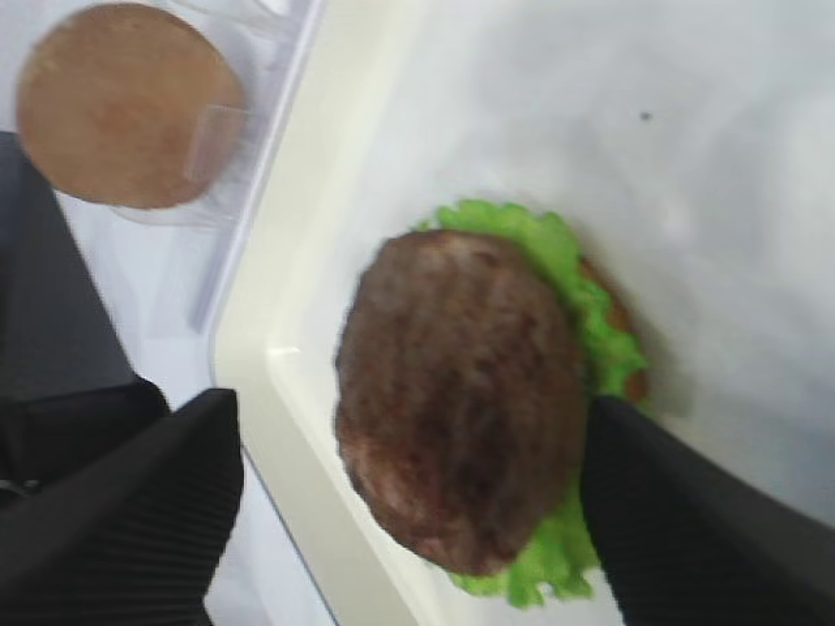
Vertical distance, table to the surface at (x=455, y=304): 4.0 cm
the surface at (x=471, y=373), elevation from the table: 4.2 cm
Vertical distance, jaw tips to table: 7.5 cm
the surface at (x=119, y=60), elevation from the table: 6.3 cm
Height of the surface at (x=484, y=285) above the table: 3.7 cm
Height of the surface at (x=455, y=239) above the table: 3.5 cm
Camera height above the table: 15.5 cm
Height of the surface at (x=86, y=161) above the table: 7.1 cm
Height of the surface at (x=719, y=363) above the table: 0.0 cm
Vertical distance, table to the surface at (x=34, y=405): 6.3 cm
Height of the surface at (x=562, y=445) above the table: 2.8 cm
